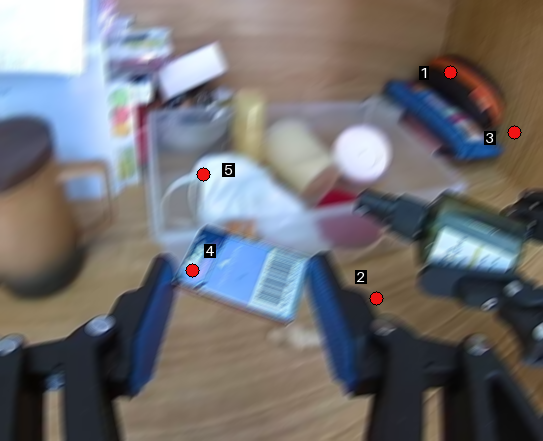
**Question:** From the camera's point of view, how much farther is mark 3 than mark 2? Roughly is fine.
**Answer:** 148 mm

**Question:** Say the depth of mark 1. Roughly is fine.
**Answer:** 424 mm

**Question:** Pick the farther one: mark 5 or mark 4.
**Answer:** mark 5

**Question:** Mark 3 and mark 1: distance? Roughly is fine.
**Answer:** 144 mm

